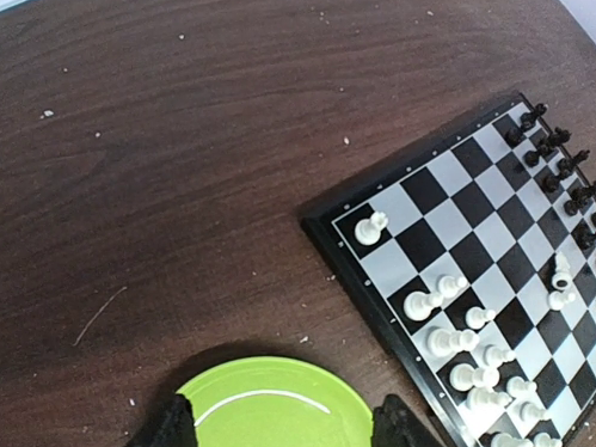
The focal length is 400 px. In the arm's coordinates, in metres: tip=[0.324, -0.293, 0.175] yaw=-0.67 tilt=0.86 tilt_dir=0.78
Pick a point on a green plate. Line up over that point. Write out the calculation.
Green plate: at (276, 418)
Spot straight below the gripper: (249, 393)
Gap right in the picture ≈ 0.018 m
Gap up in the picture ≈ -0.016 m
Picture right, in the arm's axes = (cos(yaw), sin(yaw)) = (cos(-0.67), sin(-0.67)) = (0.784, -0.621)
Picture up, in the arm's axes = (-sin(yaw), cos(yaw)) = (0.621, 0.784)
Move = gap right × picture right + gap up × picture up = 0.018 × (0.784, -0.621) + (-0.016) × (0.621, 0.784) = (0.004, -0.024) m
New position = tip + move = (0.324, -0.293) + (0.004, -0.024) = (0.328, -0.317) m
Distance to move = √(0.004² + (-0.024)²) = 0.024 m
Already lined up (within 0.02 m)? 0.024 ≥ 0.02, so no
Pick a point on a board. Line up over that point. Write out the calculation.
Board: at (469, 212)
Spot straight below the gripper: (249, 393)
Gap right in the picture ≈ 0.168 m
Gap up in the picture ≈ 0.128 m
Picture right, in the arm's axes = (cos(yaw), sin(yaw)) = (cos(-0.67), sin(-0.67)) = (0.784, -0.621)
Picture up, in the arm's axes = (-sin(yaw), cos(yaw)) = (0.621, 0.784)
Move = gap right × picture right + gap up × picture up = 0.168 × (0.784, -0.621) + 0.128 × (0.621, 0.784) = (0.211, -0.004) m
New position = tip + move = (0.324, -0.293) + (0.211, -0.004) = (0.535, -0.297) m
Distance to move = √(0.211² + (-0.004)²) = 0.211 m
Already lined up (within 0.02 m)? 0.211 ≥ 0.02, so no
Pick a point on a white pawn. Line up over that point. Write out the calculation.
White pawn: at (369, 230)
Spot straight below the gripper: (249, 393)
Gap right in the picture ≈ 0.077 m
Gap up in the picture ≈ 0.106 m
Picture right, in the arm's axes = (cos(yaw), sin(yaw)) = (cos(-0.67), sin(-0.67)) = (0.784, -0.621)
Picture up, in the arm's axes = (-sin(yaw), cos(yaw)) = (0.621, 0.784)
Move = gap right × picture right + gap up × picture up = 0.077 × (0.784, -0.621) + 0.106 × (0.621, 0.784) = (0.126, 0.035) m
New position = tip + move = (0.324, -0.293) + (0.126, 0.035) = (0.450, -0.258) m
Distance to move = √(0.126² + 0.035²) = 0.131 m
Already lined up (within 0.02 m)? 0.131 ≥ 0.02, so no
